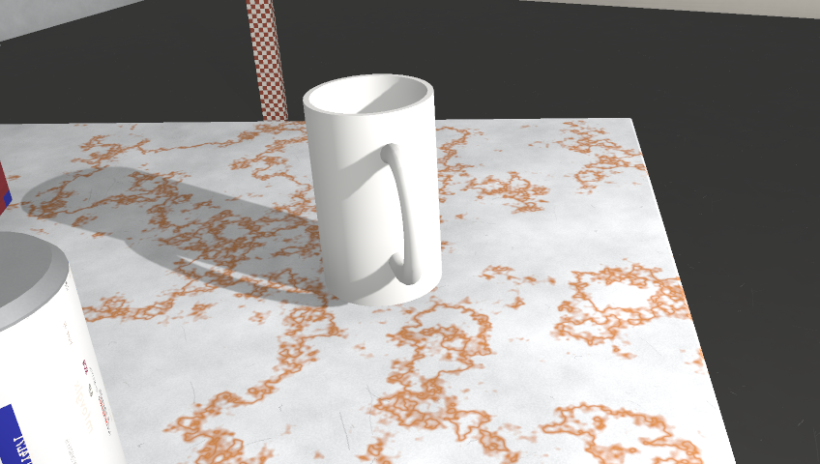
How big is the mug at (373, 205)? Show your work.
Real size ~ 12.4 cm
Opposite edges: (367, 74), (378, 306)
Apparent size = sqrt((378 - 367)**2 + (306 - 74)**2) = 232 px
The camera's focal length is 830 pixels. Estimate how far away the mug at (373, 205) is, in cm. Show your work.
Depth = focal length * real size / apparent size = 830 * 12.4 / 232 = 44.4 cm
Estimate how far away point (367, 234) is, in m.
0.416
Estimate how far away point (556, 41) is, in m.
3.192
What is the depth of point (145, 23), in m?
3.881
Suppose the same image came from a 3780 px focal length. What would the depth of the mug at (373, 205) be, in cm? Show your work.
Depth = focal length * real size / apparent size = 3780 * 12.4 / 232 = 202.0 cm
